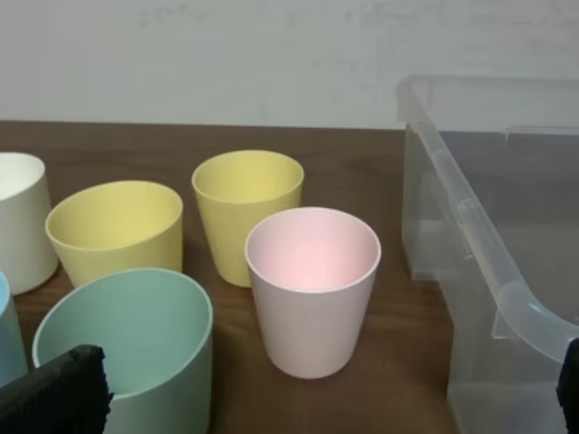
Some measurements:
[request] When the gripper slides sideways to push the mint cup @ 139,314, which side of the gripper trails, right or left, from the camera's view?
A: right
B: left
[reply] A
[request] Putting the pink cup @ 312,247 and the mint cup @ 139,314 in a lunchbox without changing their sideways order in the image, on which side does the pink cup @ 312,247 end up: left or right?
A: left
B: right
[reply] B
